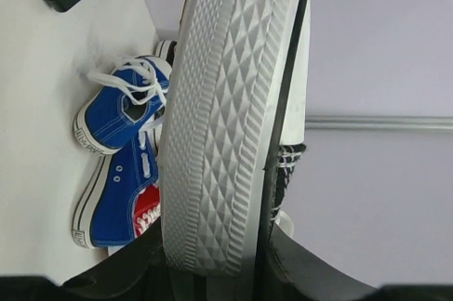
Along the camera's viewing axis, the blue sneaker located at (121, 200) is 0.471 m out.
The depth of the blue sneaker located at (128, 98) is 0.455 m.
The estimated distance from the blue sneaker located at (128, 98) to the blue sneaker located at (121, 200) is 0.131 m.
